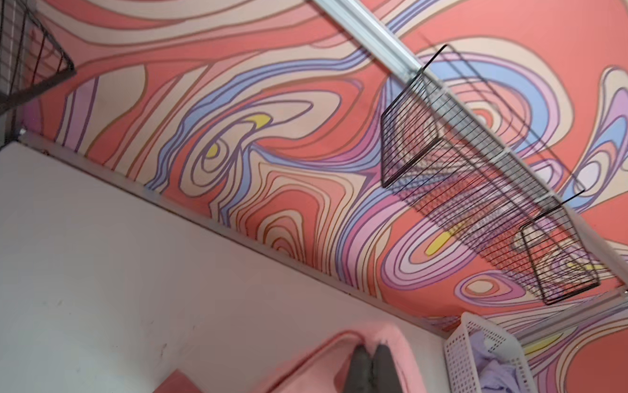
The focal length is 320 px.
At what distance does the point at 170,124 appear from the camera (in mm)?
569

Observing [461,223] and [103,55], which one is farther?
[461,223]

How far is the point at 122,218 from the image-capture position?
58.1 centimetres

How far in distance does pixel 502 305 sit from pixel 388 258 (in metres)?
0.368

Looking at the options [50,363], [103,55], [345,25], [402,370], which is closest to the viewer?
[402,370]

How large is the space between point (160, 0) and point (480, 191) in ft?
1.930

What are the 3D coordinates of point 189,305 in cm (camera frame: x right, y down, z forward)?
(-18.9, 16.0, 55.6)

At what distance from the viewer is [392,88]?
480 mm

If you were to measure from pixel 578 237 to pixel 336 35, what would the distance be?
22.93 inches

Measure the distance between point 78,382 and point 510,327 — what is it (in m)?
0.951

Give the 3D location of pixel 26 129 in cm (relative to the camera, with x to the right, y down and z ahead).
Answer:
(-44.9, -10.2, 59.7)

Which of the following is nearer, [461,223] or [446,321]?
[461,223]

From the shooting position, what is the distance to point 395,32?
0.431 metres

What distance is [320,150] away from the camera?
56.9cm

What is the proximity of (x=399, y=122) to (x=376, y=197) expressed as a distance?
0.167 meters

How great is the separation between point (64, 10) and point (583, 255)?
102.4cm

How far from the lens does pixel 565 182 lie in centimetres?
54.2

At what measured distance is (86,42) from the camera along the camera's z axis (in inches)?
19.76

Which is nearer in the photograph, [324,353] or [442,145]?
[324,353]

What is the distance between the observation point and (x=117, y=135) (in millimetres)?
593

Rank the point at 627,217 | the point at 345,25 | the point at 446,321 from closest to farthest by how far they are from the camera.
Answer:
the point at 345,25, the point at 627,217, the point at 446,321

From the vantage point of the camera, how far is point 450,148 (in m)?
0.528

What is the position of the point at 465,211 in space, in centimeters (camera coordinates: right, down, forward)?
(31.6, 2.9, 61.6)
